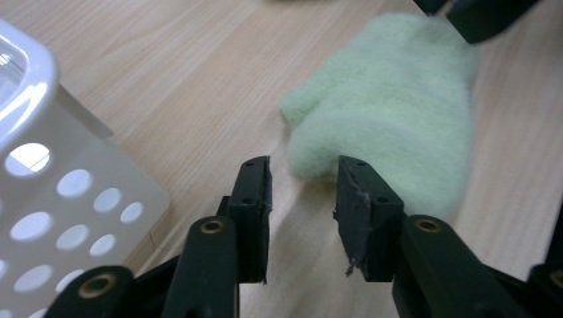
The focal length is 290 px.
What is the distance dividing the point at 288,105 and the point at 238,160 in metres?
0.037

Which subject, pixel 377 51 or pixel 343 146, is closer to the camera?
pixel 343 146

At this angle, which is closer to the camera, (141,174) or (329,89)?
(141,174)

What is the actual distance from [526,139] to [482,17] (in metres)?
0.060

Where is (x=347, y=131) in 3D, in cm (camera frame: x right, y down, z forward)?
(2.5, -1.0, 11.0)

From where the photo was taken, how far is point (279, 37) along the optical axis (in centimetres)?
18.1

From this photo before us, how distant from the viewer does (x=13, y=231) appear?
0.074 metres

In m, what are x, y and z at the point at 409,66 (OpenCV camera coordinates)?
(0.057, -0.041, 0.128)

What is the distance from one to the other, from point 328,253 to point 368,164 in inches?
1.80

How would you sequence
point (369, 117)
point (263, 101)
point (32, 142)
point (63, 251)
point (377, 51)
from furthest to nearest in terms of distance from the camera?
point (263, 101) → point (377, 51) → point (369, 117) → point (63, 251) → point (32, 142)

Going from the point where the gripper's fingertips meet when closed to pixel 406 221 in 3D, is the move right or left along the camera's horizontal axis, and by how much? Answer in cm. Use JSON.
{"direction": "right", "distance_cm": 2.0}

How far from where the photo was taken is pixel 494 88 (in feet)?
0.475

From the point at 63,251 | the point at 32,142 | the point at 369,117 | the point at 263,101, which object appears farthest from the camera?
the point at 263,101

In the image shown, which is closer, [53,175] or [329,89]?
[53,175]

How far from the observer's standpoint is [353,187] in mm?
79

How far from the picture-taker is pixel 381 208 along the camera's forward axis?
0.226ft

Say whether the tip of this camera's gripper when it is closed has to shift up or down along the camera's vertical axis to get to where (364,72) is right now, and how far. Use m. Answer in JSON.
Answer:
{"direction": "up", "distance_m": 0.046}

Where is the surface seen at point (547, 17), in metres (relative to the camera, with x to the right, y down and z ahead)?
(0.150, -0.080, 0.162)

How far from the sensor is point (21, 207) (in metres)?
0.073

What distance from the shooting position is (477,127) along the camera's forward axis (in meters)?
0.136

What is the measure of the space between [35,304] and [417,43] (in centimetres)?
18.5

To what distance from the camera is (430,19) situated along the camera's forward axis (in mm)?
146

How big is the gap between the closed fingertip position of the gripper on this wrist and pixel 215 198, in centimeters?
4.7

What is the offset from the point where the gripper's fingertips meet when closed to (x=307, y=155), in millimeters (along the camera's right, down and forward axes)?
(1, -9, 0)

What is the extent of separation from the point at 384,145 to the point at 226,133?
0.265 feet

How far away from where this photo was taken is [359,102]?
122mm
